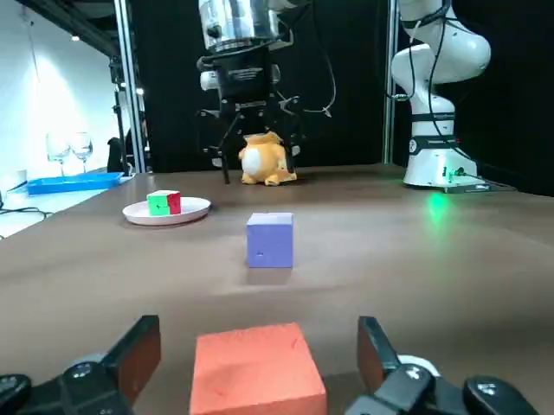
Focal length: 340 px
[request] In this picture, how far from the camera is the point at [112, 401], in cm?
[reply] 7.6 cm
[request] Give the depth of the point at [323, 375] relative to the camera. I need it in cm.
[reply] 24.7 cm
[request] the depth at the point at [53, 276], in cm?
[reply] 43.9 cm
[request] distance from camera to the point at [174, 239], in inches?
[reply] 22.6 in
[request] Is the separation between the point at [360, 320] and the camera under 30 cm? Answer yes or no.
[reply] yes
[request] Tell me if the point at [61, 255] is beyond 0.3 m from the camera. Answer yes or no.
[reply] yes
